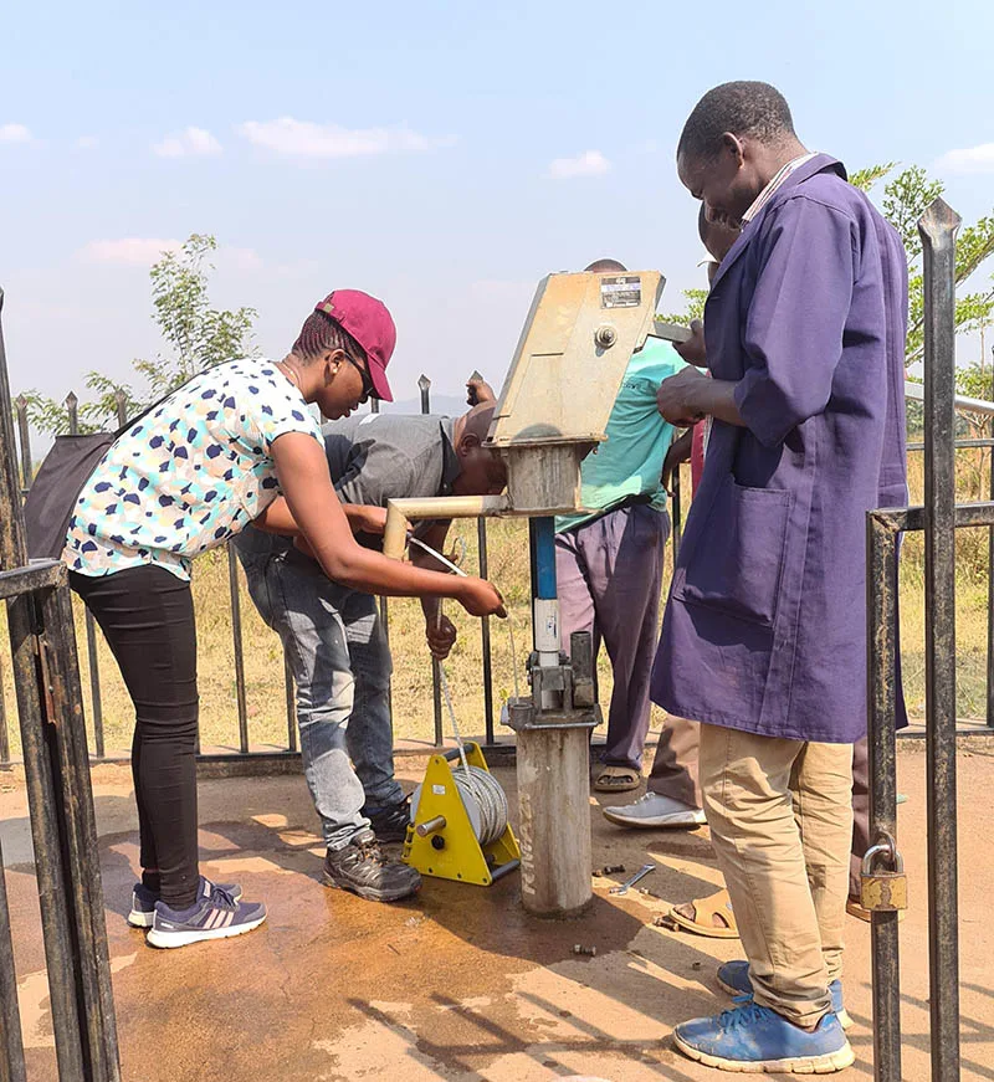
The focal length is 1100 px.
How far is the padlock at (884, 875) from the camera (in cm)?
165.7
